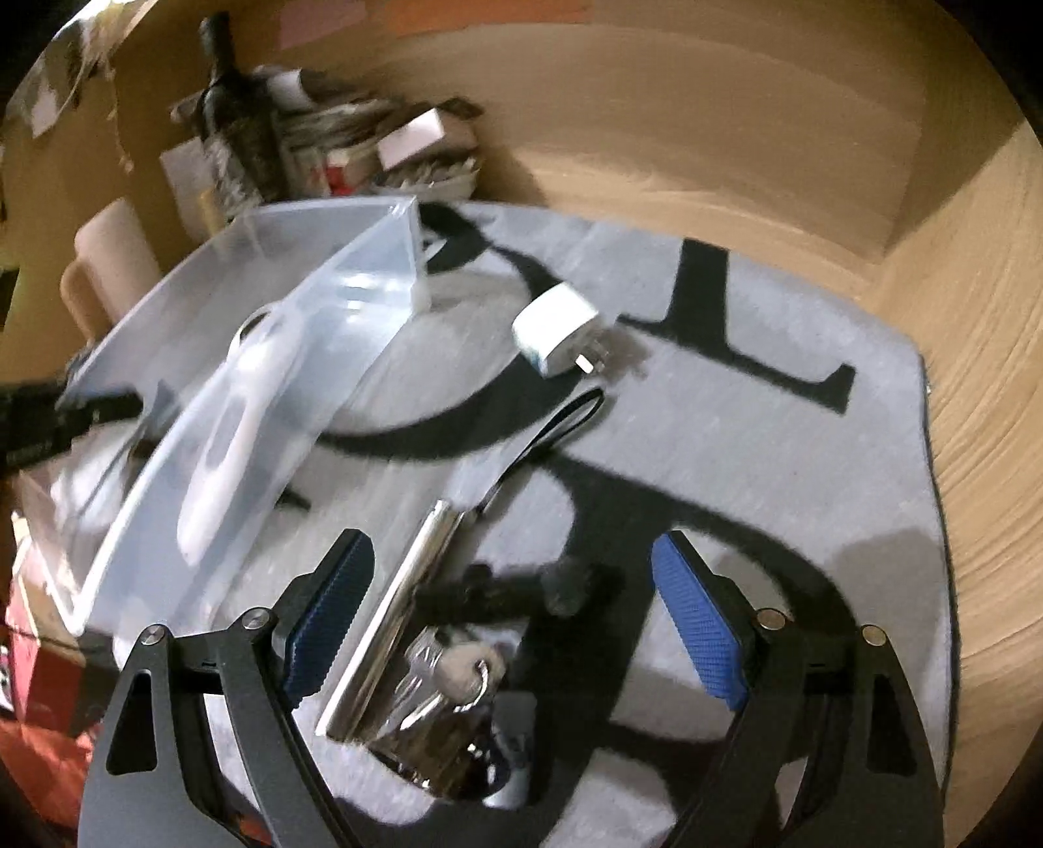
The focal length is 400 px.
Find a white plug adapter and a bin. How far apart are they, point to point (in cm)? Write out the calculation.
White plug adapter: at (555, 327), depth ~ 19.2 cm
Bin: at (313, 274), depth ~ 15.2 cm
Gap across the image ~ 10.9 cm
Depth gap = 19.2 - 15.2 = 4.0 cm
Straight-line distance = sqrt(gap across the image**2 + depth gap**2) = sqrt(10.9**2 + 4.0**2) = 11.6 cm
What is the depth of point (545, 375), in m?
0.211
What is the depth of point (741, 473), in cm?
17.1
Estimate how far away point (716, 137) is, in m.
0.251
